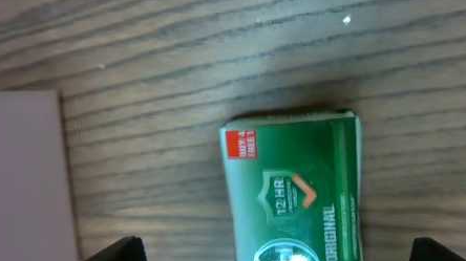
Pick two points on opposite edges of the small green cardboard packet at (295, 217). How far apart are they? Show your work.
True size ≈ 4.9 cm
Edge pixels: (234, 220), (358, 214)
Size in pixels = √((358 - 234)² + (220 - 214)²) = 124 px
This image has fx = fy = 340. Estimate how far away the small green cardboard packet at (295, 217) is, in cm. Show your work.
Depth = focal length × true size / size in pixels = 340 × 4.9 / 124 = 13.4 cm
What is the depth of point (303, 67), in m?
0.151
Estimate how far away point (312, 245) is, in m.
0.134
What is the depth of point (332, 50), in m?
0.149
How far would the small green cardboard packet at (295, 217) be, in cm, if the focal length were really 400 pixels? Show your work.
Depth = focal length × true size / size in pixels = 400 × 4.9 / 124 = 15.8 cm
